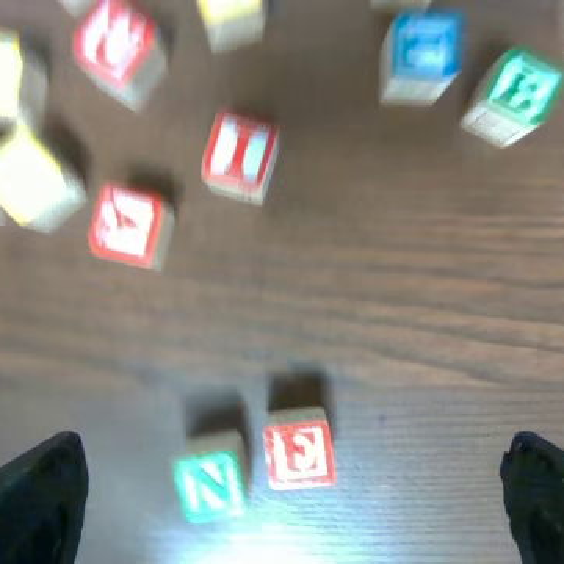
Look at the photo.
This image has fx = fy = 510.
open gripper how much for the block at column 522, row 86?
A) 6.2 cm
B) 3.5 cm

B

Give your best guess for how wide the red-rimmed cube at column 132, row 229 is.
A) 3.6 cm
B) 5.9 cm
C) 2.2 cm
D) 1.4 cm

A

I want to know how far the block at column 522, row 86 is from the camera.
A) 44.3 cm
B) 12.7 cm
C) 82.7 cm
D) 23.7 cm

D

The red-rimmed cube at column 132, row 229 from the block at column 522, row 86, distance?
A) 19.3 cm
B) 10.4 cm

A

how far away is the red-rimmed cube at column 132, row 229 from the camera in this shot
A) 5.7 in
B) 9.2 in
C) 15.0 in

B

